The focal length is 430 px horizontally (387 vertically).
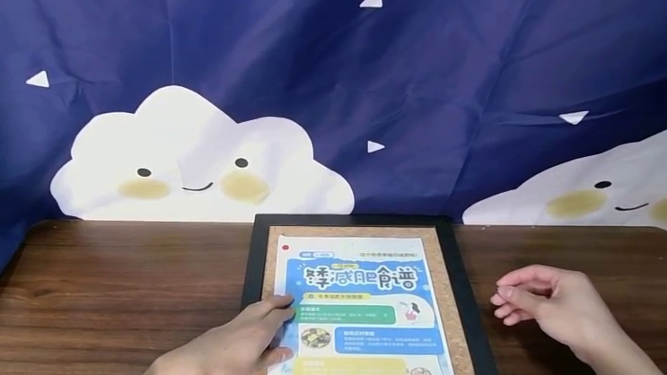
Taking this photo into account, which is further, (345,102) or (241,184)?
(241,184)

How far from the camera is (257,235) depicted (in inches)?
25.45

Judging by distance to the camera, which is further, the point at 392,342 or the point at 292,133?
the point at 292,133

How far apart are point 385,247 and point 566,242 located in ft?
0.97

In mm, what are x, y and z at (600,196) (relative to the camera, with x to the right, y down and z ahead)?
(380, 17, 646)

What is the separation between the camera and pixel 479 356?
0.50m

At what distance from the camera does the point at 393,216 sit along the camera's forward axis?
0.68 metres

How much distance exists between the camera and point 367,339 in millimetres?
510

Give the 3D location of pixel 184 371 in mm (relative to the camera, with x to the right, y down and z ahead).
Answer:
(-139, 190, 373)

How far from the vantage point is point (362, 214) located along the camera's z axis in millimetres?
682

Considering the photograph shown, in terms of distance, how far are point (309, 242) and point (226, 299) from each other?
0.15 metres

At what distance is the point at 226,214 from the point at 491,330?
42.9cm

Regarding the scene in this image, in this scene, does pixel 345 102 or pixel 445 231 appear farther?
pixel 445 231

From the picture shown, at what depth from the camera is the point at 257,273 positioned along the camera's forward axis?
0.58 meters

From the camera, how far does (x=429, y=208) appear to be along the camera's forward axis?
0.66 m

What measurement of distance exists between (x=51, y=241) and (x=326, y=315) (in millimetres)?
476

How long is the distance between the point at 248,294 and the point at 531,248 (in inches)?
17.46

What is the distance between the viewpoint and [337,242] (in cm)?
64.1

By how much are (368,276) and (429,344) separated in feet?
0.42

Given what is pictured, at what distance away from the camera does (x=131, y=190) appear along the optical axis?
2.033ft

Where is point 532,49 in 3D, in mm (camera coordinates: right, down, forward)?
(203, -155, 481)
